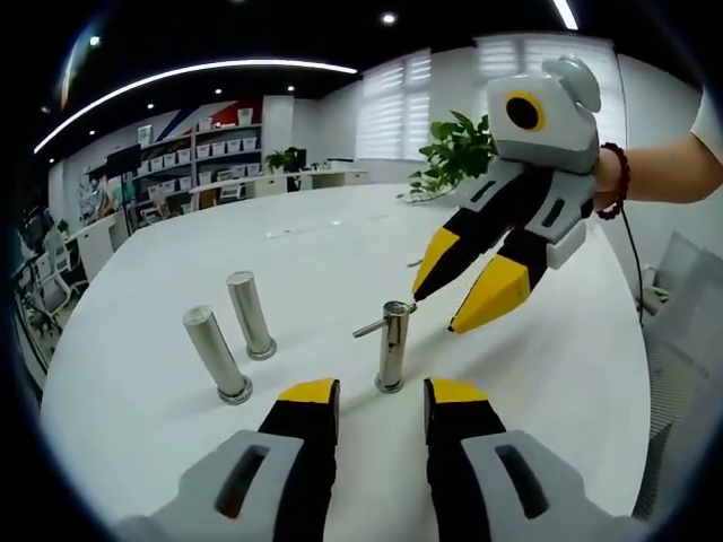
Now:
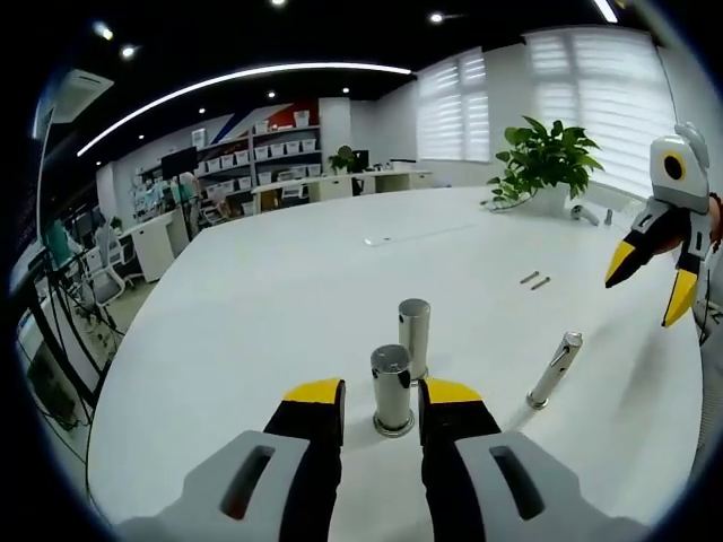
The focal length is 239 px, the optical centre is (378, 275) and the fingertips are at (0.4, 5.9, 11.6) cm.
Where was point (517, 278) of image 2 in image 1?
[408, 262]
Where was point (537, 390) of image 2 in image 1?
[381, 371]
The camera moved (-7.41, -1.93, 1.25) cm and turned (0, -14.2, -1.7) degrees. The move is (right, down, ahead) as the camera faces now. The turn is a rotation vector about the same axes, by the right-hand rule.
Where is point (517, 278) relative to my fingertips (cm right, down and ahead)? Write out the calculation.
Match in image 1: (408, 262)
Lens distortion: too large to triangulate
Depth ~ 29.3 cm
Right of the camera ~ 19.5 cm
Down from the camera ~ 0.5 cm
Offset = (right, down, depth) - fingertips = (19.5, 0.5, 29.3) - (0.4, 5.9, 11.6) = (19.1, -5.4, 17.7) cm
Between the fingers? no
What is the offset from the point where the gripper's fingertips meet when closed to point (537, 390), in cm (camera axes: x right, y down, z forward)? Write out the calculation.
Match in image 1: (381, 371)
Lens distortion: too large to triangulate
Depth ~ 12.3 cm
Right of the camera ~ 10.9 cm
Down from the camera ~ 7.9 cm
Offset = (right, down, depth) - fingertips = (10.9, 7.9, 12.3) - (0.4, 5.9, 11.6) = (10.5, 2.0, 0.7) cm
Between the fingers? no
